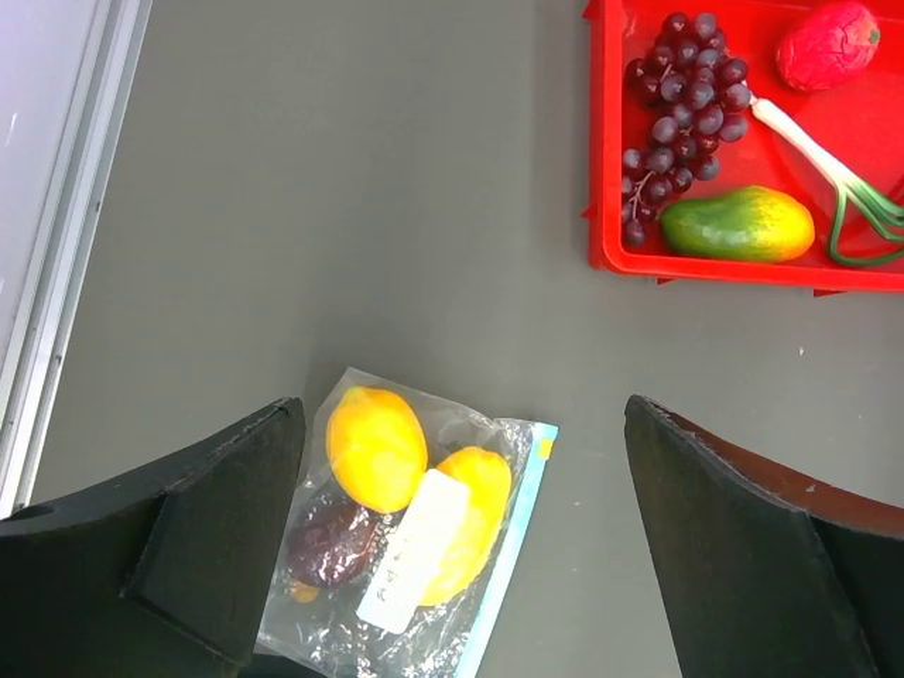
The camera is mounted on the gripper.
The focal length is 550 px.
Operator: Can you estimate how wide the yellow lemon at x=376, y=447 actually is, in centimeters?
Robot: Approximately 7.2 cm.
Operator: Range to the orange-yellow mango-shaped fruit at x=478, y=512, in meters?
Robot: Approximately 0.377 m.
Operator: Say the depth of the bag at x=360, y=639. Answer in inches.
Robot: Approximately 14.9 in.
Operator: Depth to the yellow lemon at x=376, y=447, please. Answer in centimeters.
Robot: Approximately 36.6 cm.
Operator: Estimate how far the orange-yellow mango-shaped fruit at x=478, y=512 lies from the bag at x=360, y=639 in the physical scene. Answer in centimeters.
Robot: Approximately 12.0 cm.
